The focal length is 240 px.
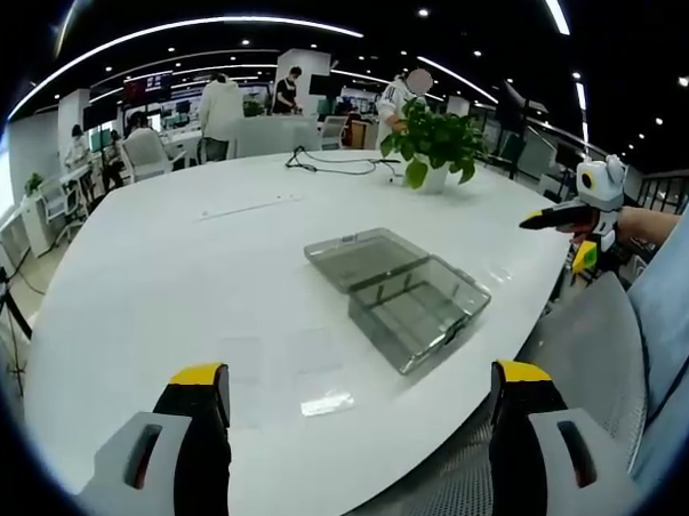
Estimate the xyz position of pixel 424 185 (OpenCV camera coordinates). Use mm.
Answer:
(254, -234, 720)

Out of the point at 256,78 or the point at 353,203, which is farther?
the point at 256,78

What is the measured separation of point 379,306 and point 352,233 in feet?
0.645

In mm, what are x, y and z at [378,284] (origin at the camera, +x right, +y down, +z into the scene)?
(44, 34, 306)

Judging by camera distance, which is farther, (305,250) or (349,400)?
(305,250)

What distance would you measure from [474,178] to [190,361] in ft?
4.596

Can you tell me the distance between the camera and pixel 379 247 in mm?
391

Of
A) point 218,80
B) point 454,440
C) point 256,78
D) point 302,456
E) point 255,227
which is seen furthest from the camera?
point 256,78

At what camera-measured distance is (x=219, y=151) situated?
1973 millimetres

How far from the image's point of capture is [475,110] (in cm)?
412.5

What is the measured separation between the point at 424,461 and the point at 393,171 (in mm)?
964

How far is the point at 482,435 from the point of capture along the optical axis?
0.172 m

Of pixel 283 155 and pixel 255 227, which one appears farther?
pixel 283 155

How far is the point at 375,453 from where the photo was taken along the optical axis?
0.159 meters

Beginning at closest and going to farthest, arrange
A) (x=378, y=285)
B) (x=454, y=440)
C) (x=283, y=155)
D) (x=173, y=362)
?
(x=454, y=440) → (x=173, y=362) → (x=378, y=285) → (x=283, y=155)

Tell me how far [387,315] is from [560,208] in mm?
338

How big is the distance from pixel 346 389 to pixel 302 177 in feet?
2.232

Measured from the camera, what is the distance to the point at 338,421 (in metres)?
0.185

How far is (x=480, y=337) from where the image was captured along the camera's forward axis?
0.277 metres

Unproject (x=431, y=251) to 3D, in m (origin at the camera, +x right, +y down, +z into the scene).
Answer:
(0.168, -0.012, 0.446)

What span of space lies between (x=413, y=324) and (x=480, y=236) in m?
0.374

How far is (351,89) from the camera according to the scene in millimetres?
4654

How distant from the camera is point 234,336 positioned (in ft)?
0.824
